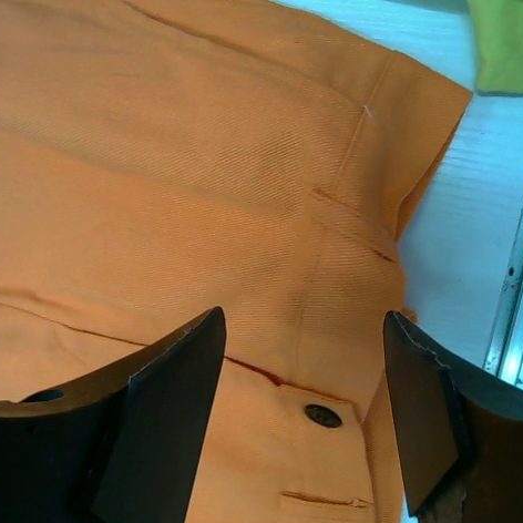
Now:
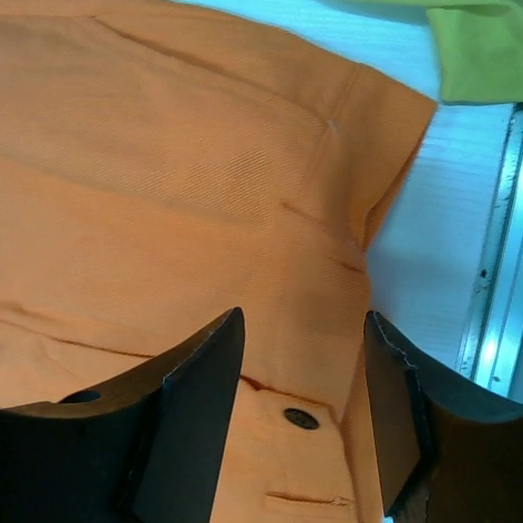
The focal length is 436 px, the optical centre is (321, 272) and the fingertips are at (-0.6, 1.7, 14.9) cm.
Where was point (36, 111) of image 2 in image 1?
[60, 90]
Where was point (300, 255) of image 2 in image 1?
[332, 243]
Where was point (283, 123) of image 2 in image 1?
[318, 106]
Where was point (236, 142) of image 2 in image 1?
[268, 125]
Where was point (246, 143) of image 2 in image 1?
[279, 126]
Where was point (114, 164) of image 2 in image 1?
[140, 146]
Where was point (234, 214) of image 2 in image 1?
[263, 200]
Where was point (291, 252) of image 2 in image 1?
[323, 240]
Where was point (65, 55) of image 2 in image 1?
[92, 36]
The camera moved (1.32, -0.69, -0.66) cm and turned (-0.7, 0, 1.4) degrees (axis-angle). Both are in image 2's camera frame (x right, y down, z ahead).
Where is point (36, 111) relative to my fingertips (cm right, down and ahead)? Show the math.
In image 1: (60, 90)
Lens distortion: small
Without the rotation = (60, 90) rotated by (0.7, 0, -1.4) degrees = (54, 90)
Shift in y = 90 − 111 = -21 px
Pixels from centre = 90 − 272 = -182 px
Depth = (focal length × move down − pixels from centre × move ahead) / shift = (436 × (-0.69) − (-182) × (-0.66)) / (-21) = (-300.84 − 120.12) / (-21) = -420.96 / (-21) = 20.0 cm
Right of the camera ≈ -13.3 cm
Down from the camera ≈ -7.5 cm
From the fingertips = (right, down, depth) − fingertips = (-13.3, -7.5, 20.0) − (-0.6, 1.7, 14.9) = (-12.7, -9.2, 5.1) cm
Between the fingers? no
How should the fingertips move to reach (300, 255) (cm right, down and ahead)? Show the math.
In image 1: (332, 243)
Lens distortion: small
Without the rotation = (332, 243) rotated by (0.7, 0, -1.4) degrees = (331, 237)
Shift in x = 331 − 300 = 31 px
Pixels from centre = 331 − 321 = 10 px
Depth = (focal length × move right − pixels from centre × move ahead) / shift = (436 × 1.32 − 10 × (-0.66)) / 31 = (575.52 − (-6.6)) / 31 = 582.12 / 31 = 18.8 cm
Right of the camera = (x − centre x) × depth / focal length = (300 − 321) × 18.8 / 436 = -0.9 cm
Down from the camera = (y − centre y) × depth / focal length = (255 − 272) × 18.8 / 436 = -0.7 cm
From the fingertips = (right, down, depth) − fingertips = (-0.9, -0.7, 18.8) − (-0.6, 1.7, 14.9) = (-0.3, -2.4, 3.9) cm
Between the fingers? no
